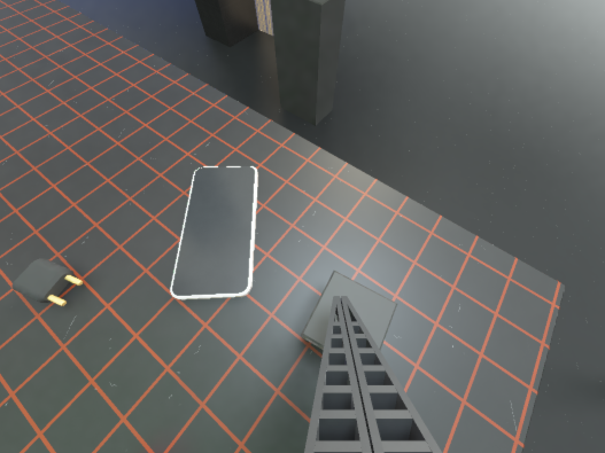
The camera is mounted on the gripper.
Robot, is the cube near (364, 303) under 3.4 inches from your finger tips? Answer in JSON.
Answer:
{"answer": true}
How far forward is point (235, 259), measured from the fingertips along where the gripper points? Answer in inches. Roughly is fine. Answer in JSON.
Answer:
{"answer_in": 3}
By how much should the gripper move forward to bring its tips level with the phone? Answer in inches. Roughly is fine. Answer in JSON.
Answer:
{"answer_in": 4}
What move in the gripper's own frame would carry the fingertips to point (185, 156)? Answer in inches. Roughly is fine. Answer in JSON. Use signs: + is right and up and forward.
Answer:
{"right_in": -7, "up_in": 3, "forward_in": 7}
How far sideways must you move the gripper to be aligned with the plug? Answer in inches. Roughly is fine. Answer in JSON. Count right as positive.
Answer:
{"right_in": -10}
